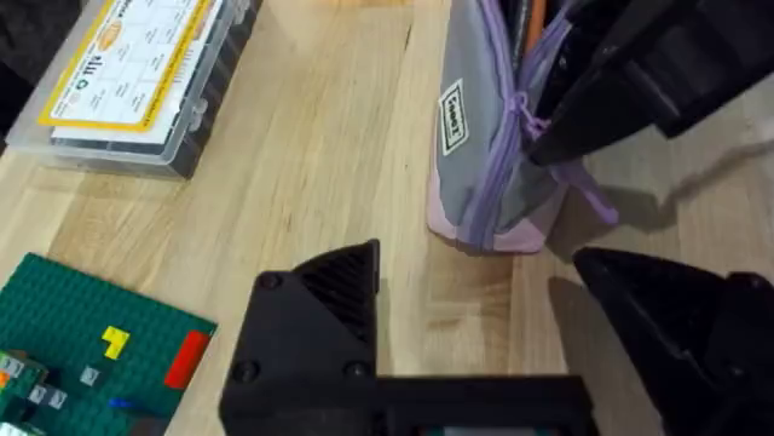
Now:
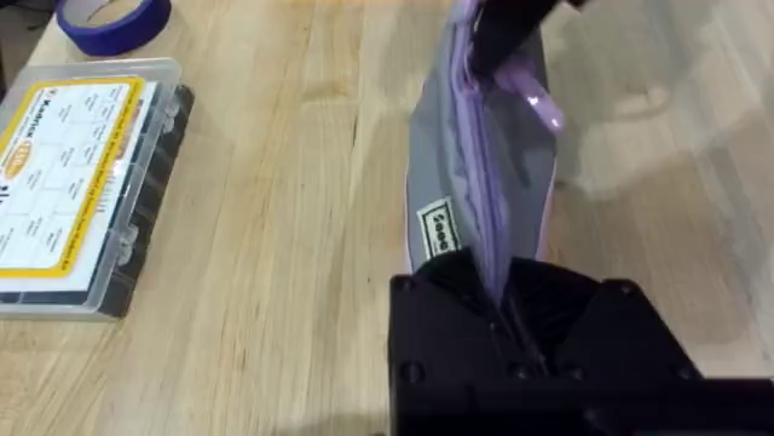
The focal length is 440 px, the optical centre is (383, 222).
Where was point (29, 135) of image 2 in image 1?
[120, 15]
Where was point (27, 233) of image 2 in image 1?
[116, 94]
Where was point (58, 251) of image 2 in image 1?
[141, 111]
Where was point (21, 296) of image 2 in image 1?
[109, 144]
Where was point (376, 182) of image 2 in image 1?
[422, 83]
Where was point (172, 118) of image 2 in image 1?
[243, 11]
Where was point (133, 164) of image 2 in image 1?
[207, 45]
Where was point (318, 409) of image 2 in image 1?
hidden
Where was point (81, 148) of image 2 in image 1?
[163, 29]
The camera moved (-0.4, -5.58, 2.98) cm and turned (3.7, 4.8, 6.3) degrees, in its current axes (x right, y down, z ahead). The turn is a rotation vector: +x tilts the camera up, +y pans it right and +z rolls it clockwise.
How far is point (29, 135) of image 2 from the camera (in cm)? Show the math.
In image 1: (120, 15)
Lens distortion: small
Corrected for the turn = (120, 15) rotated by (-3.7, -4.8, -6.3) degrees = (54, 71)
Disparity in y = 71 − 135 = -64 px
Pixels from centre = 71 − 222 = -151 px
Depth = (focal length × move down − pixels from centre × move ahead) ÷ disparity = (440 × (-5.58) − (-151) × 2.98) ÷ (-64) = (-2455.2 − (-449.98)) ÷ (-64) = -2005.22 ÷ (-64) = 31.3 cm
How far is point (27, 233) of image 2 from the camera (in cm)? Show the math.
In image 1: (116, 94)
Lens distortion: small
Corrected for the turn = (116, 94) rotated by (-3.7, -4.8, -6.3) degrees = (56, 151)
Disparity in y = 151 − 233 = -82 px
Pixels from centre = 151 − 222 = -71 px
Depth = (focal length × move down − pixels from centre × move ahead) ÷ disparity = (440 × (-5.58) − (-71) × 2.98) ÷ (-82) = (-2455.2 − (-211.58)) ÷ (-82) = -2243.62 ÷ (-82) = 27.4 cm
